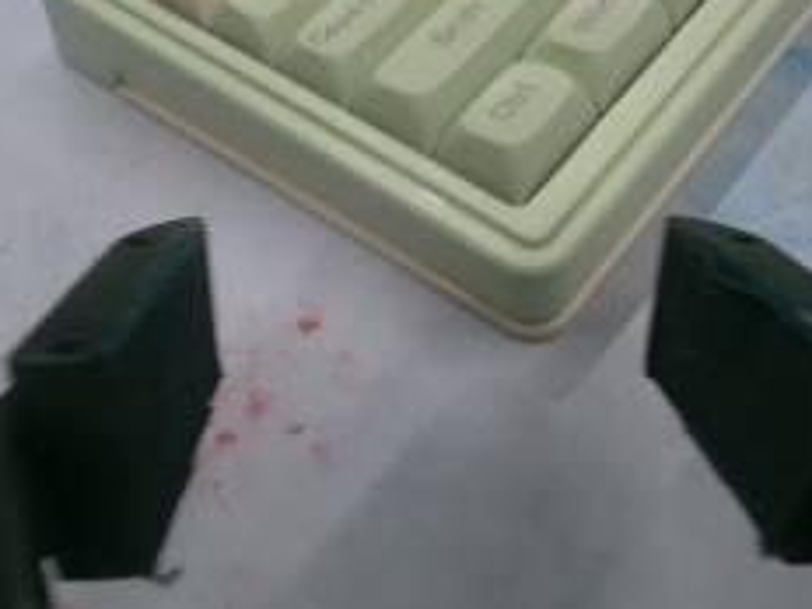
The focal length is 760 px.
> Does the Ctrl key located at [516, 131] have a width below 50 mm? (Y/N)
Y
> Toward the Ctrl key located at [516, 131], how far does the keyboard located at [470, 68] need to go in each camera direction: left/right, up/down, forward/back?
Right by 6 mm, then down by 13 mm, then back by 8 mm
